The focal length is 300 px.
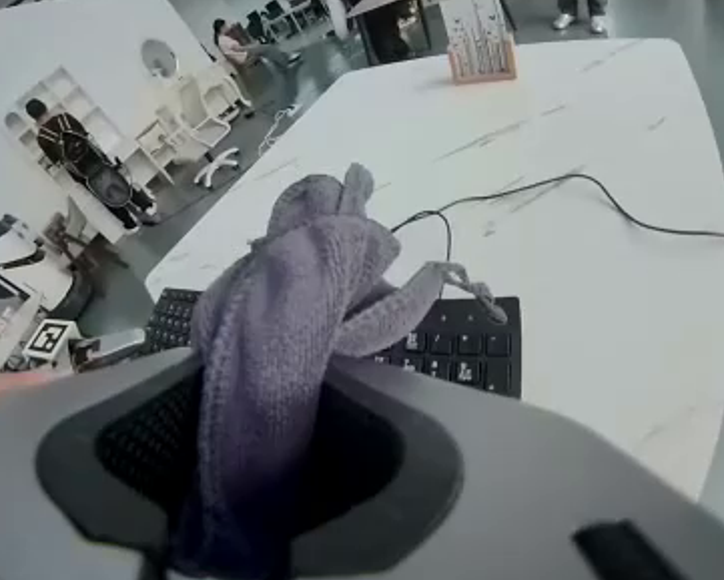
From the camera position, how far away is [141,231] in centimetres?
244.5

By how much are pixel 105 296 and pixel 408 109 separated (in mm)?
2670

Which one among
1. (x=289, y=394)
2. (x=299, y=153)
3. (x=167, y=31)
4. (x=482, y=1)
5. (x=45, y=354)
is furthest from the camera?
(x=167, y=31)

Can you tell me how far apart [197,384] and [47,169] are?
383.4cm

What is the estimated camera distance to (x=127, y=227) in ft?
8.37

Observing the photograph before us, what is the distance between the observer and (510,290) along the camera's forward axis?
25.8 cm

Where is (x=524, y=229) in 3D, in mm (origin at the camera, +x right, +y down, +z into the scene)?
(150, -47, 278)

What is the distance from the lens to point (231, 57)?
3041mm

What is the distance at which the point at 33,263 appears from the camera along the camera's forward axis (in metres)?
1.50

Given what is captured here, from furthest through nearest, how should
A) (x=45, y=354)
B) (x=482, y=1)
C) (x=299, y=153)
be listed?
(x=299, y=153) > (x=482, y=1) > (x=45, y=354)

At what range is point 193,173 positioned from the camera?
105.26 inches

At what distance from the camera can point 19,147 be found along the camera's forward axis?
5.047 ft

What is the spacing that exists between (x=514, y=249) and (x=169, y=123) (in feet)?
12.60

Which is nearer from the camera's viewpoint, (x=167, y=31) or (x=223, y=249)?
(x=223, y=249)

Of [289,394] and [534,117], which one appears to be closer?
[289,394]

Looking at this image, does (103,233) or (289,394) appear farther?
(103,233)

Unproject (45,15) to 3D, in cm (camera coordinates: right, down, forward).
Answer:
(-320.9, -279.3, 110.9)

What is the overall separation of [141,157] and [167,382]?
3839 mm

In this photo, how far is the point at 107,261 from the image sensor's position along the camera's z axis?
2.30m

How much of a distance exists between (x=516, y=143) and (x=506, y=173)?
0.05m

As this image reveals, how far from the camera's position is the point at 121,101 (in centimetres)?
220.2

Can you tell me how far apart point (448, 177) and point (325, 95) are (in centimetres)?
46.0

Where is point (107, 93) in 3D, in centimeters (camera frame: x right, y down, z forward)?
(-274.1, -209.0, 204.6)
